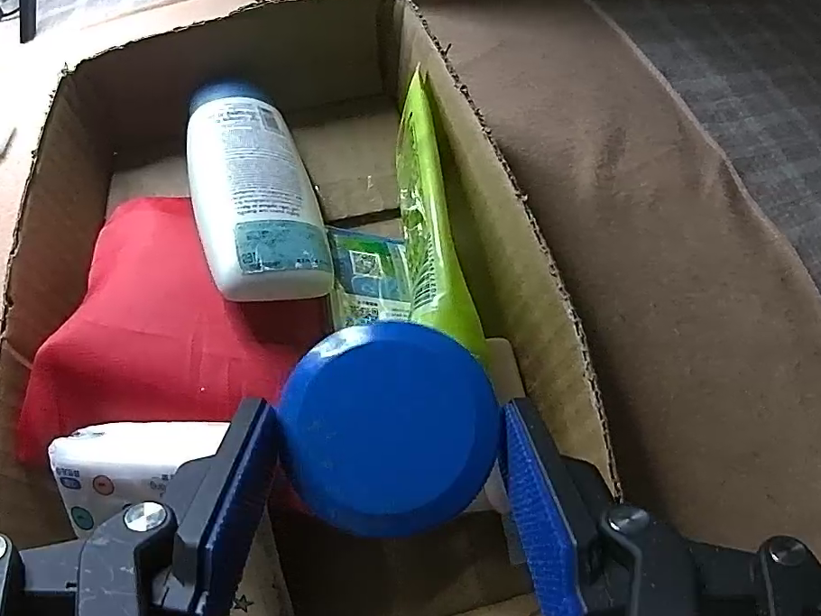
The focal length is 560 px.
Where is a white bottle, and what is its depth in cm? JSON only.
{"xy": [253, 197], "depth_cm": 18.6}
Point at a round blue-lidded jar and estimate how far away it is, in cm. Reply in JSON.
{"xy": [382, 409], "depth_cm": 10.4}
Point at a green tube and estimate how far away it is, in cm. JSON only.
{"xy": [428, 219], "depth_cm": 17.8}
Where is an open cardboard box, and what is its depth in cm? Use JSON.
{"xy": [28, 229], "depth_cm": 18.1}
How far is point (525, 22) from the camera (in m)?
0.334
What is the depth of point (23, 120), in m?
0.314
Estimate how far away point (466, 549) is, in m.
0.169
